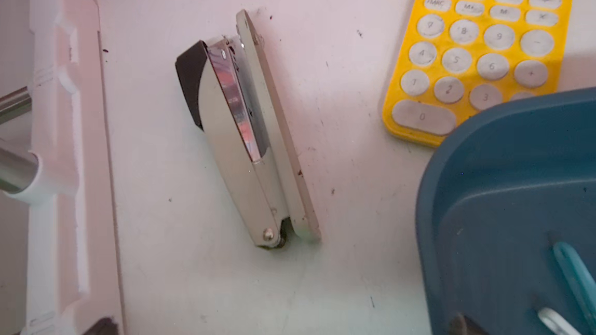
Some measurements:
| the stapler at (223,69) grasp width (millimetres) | 49 |
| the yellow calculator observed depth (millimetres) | 212 |
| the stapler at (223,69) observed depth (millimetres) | 234 |
